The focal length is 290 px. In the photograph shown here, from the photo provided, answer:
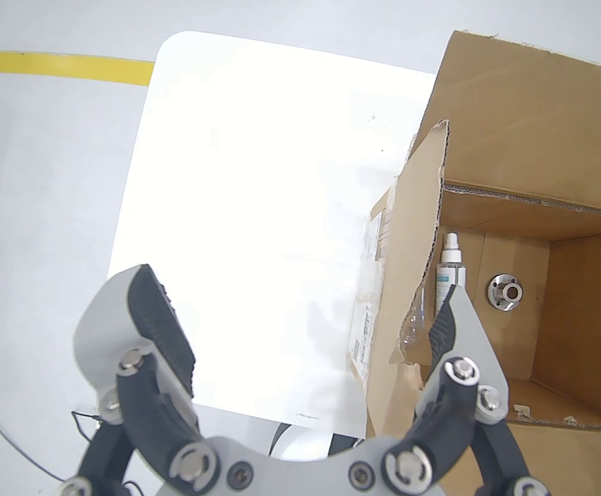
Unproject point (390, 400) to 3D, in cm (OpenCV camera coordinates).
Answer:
(6.1, 10.3, 18.3)

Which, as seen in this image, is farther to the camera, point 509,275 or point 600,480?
point 509,275

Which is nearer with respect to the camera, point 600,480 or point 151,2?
point 600,480

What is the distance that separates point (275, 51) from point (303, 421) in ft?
1.95

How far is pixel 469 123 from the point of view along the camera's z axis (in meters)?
0.25

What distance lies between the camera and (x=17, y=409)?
102.8 centimetres

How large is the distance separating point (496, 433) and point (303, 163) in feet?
1.43

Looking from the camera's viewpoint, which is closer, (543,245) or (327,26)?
(543,245)

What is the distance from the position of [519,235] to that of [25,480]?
1.84m

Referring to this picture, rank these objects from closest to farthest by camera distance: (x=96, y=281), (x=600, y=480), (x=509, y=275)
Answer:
(x=600, y=480)
(x=509, y=275)
(x=96, y=281)

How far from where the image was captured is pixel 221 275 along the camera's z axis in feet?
1.48

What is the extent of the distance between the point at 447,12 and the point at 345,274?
51.53 inches

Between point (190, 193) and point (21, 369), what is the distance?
1243mm

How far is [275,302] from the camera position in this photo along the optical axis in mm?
444

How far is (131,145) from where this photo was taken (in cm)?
112.7

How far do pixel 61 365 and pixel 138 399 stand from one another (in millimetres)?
1382

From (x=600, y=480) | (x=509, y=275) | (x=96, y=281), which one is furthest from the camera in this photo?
(x=96, y=281)

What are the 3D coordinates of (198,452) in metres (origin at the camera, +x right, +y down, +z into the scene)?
(-0.023, 0.045, 0.058)

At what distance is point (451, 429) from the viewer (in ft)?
0.22

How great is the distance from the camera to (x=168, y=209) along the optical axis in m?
0.46

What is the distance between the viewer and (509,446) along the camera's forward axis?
69mm

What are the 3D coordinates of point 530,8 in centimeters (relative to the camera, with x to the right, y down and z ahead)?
(95.0, -100.0, 113.9)

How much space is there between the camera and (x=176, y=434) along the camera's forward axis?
2.57 inches
